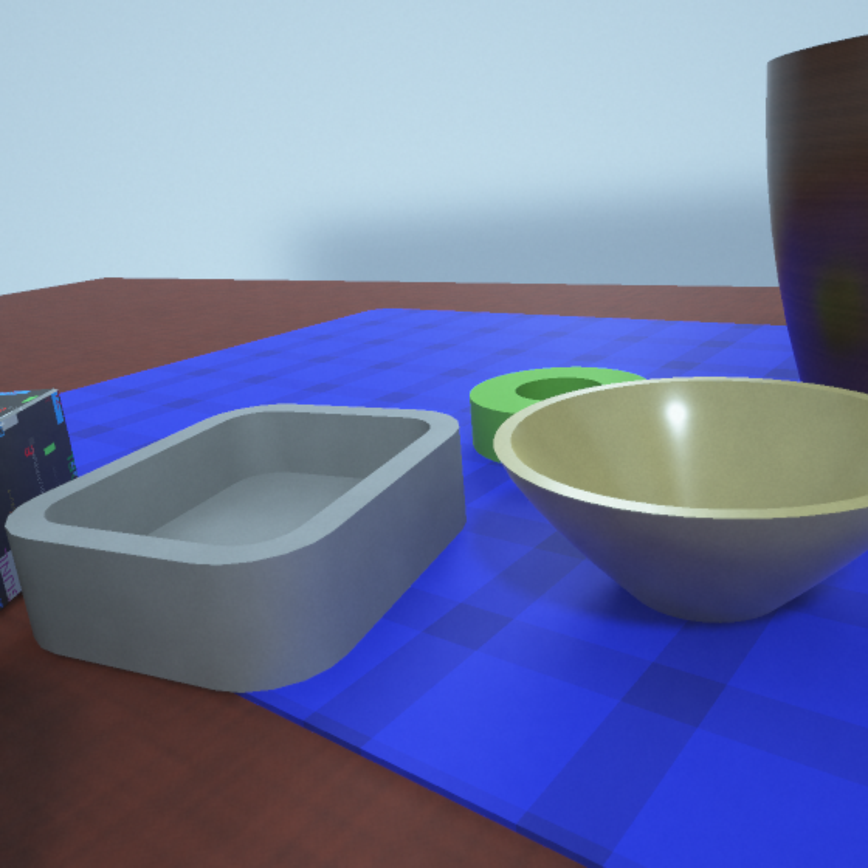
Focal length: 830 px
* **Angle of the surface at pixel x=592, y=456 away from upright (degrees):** 38 deg
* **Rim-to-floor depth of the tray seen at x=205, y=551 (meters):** 0.021m
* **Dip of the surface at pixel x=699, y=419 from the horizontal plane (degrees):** 56 deg
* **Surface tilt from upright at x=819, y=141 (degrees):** 4 deg
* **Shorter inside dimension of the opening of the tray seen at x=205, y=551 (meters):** 0.070m
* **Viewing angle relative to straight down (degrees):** 72 deg
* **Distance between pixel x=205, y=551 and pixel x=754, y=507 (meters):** 0.134m
